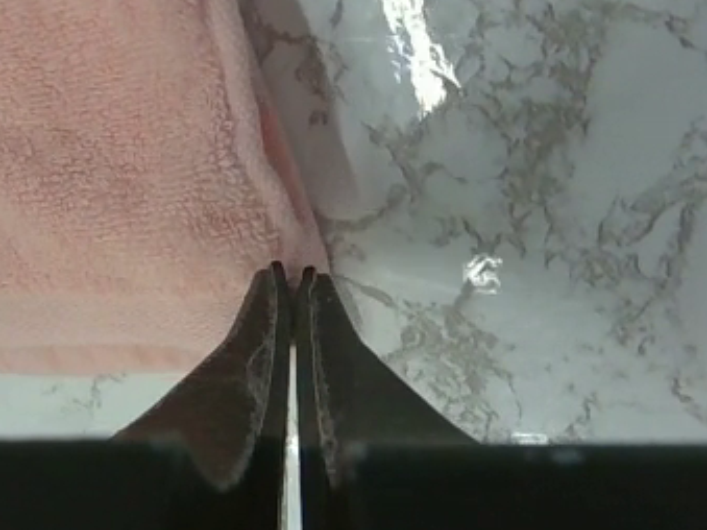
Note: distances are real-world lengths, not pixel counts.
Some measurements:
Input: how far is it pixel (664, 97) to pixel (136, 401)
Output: about 150 mm
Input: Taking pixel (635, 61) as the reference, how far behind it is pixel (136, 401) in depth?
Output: about 88 mm
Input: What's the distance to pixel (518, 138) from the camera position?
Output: about 141 mm
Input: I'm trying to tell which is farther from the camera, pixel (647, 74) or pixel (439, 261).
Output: pixel (439, 261)
